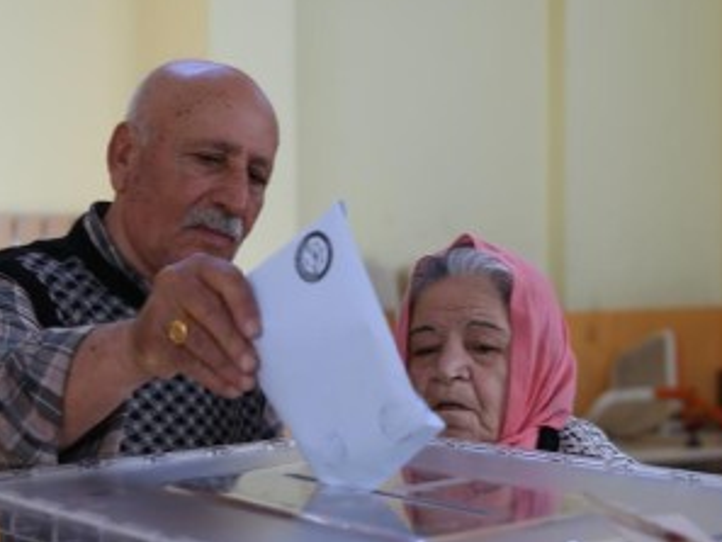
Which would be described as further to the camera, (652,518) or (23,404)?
(23,404)

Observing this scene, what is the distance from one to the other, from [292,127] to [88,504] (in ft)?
12.4

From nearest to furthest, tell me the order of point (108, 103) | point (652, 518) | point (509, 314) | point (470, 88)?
point (652, 518), point (509, 314), point (108, 103), point (470, 88)

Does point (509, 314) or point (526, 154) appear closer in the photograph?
point (509, 314)

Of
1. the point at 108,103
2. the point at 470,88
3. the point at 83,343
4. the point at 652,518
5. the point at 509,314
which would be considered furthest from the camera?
the point at 470,88

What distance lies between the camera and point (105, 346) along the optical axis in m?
1.36

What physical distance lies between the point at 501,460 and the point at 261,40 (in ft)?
11.4

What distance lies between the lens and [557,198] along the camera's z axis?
6109 millimetres

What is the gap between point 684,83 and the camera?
21.6 feet

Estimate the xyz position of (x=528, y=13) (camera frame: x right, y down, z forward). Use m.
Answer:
(0.63, -0.96, 6.02)

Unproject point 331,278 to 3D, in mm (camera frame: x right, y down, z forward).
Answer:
(-20, 5, 1116)

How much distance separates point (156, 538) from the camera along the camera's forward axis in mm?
1051

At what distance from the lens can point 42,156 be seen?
4.61m

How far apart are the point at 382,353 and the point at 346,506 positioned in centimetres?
12

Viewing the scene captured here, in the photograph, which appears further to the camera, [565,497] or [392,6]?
[392,6]

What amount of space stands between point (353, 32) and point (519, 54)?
808 millimetres

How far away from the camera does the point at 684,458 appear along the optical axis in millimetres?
5535

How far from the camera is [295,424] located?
118 centimetres

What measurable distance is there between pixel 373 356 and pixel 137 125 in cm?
87

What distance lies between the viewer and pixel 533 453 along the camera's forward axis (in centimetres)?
142

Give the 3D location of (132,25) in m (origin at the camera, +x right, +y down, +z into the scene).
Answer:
(-0.67, -0.72, 4.80)

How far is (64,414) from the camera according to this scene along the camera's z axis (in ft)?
4.60

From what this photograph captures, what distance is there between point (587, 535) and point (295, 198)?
391 centimetres
